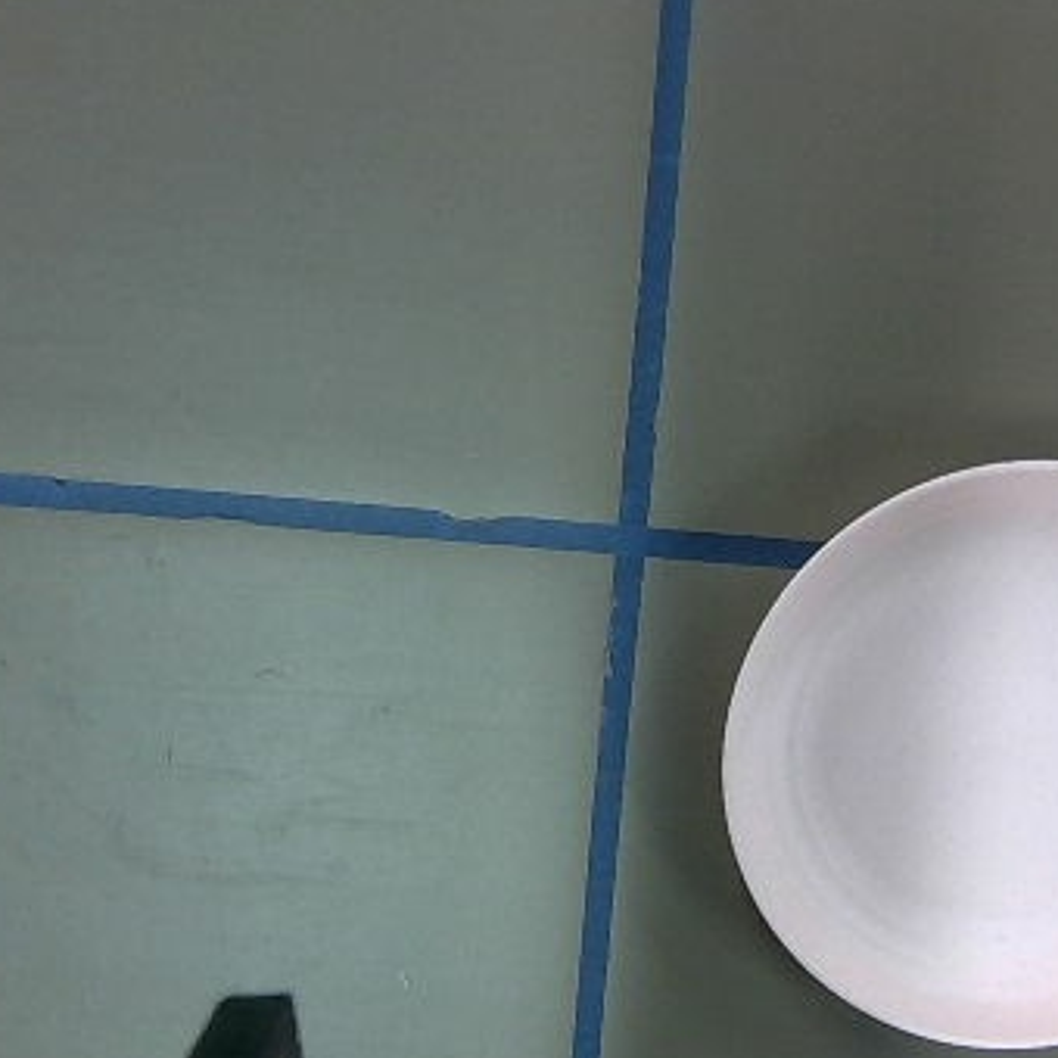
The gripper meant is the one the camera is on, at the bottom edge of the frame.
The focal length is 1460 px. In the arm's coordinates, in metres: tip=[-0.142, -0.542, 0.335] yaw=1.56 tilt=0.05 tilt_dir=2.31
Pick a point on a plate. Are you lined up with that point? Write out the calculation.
Plate: pixel (1028, 735)
Spot straight below the gripper: (653, 618)
Offset right in the image ≈ 0.126 m
Offset up in the image ≈ -0.042 m
Image right, in the arm's axes = (cos(yaw), sin(yaw)) = (cos(1.56), sin(1.56)) = (0.011, 1.000)
Image up, in the arm's axes = (-sin(yaw), cos(yaw)) = (-1.000, 0.011)
Move = offset right × image right + offset up × image up = 0.126 × (0.011, 1.000) + (-0.042) × (-1.000, 0.011) = (0.043, 0.126) m
Target = tip + move = (-0.142, -0.542) + (0.043, 0.126) = (-0.099, -0.416) m
Distance to move = √(0.043² + 0.126²) = 0.133 m
Lined up (within 0.02 m)? 0.133 ≥ 0.02, so no
